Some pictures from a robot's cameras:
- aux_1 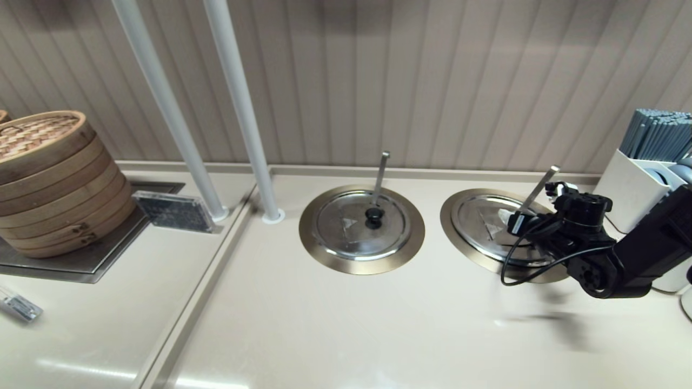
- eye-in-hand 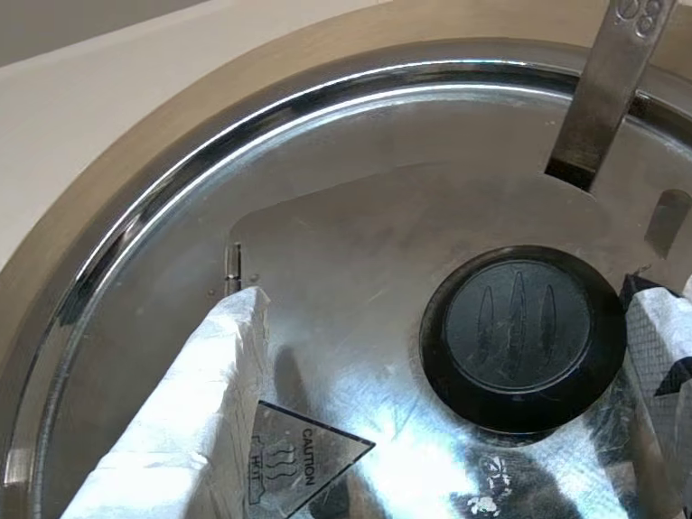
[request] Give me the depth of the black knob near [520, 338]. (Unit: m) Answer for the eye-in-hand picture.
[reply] 0.090 metres
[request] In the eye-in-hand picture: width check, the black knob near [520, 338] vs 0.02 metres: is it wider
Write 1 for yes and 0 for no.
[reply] 1
